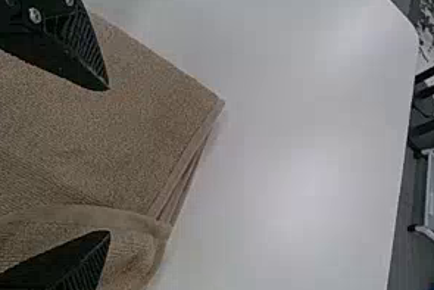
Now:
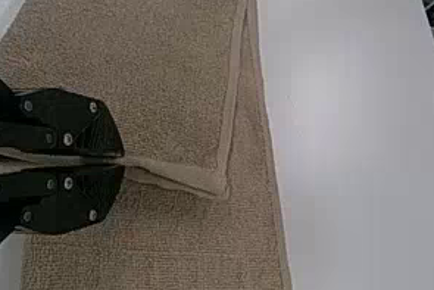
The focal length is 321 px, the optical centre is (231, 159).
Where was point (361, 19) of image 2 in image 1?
[302, 251]
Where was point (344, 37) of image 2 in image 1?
[267, 277]
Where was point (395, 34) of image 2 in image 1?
[338, 275]
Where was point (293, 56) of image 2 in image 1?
out of view
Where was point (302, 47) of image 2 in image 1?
out of view
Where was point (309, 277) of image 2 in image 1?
out of view
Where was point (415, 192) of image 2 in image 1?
out of view
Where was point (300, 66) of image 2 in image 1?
out of view
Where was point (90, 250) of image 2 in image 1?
out of view
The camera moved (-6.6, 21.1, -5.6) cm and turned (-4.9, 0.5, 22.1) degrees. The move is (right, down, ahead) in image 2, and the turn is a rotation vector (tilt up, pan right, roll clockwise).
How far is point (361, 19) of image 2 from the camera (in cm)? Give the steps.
In image 1: (302, 251)
Lens distortion: small
Corrected for the turn = (302, 251) rotated by (4.9, -0.5, -22.1) degrees = (322, 190)
Disparity in y = 190 - 19 = 171 px
Pixels from centre = 190 - 159 = 31 px
Depth = (focal length × move down - pixels from centre × move ahead) / disparity = (321 × 21.1 - 31 × (-5.6)) / 171 = (6773.1 - (-173.6)) / 171 = 6946.7 / 171 = 40.6 cm
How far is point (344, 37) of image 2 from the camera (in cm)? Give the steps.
In image 1: (267, 277)
Lens distortion: small
Corrected for the turn = (267, 277) rotated by (4.9, -0.5, -22.1) degrees = (299, 226)
Disparity in y = 226 - 37 = 189 px
Pixels from centre = 226 - 159 = 67 px
Depth = (focal length × move down - pixels from centre × move ahead) / disparity = (321 × 21.1 - 67 × (-5.6)) / 189 = (6773.1 - (-375.2)) / 189 = 7148.3 / 189 = 37.8 cm
